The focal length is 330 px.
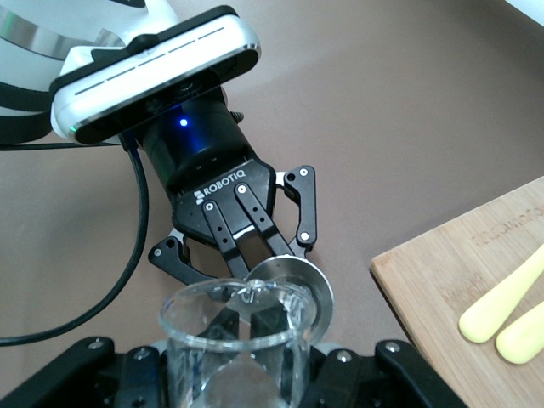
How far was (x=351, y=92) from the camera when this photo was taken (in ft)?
1.329

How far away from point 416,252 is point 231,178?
0.168 m

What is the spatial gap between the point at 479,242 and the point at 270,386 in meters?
0.251

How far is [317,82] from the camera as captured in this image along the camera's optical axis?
1.394 ft

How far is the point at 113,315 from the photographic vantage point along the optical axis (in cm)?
33.0

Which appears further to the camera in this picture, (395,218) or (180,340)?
(395,218)

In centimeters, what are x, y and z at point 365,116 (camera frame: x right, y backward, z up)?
(10.6, -38.2, 10.3)

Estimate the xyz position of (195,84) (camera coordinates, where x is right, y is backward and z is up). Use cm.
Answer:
(-4.6, -19.1, 7.1)

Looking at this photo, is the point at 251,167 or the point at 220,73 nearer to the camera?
the point at 220,73

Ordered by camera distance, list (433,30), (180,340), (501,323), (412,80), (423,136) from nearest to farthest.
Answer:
(180,340), (501,323), (423,136), (412,80), (433,30)

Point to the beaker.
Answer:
(234,340)

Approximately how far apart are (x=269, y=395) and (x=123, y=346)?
27.9cm

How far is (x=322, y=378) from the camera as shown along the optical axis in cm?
9.5

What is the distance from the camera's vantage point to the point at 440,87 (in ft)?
1.247

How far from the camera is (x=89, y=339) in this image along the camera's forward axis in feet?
0.341

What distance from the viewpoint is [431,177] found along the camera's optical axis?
0.328 m

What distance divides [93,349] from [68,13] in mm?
226

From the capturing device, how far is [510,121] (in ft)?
1.112
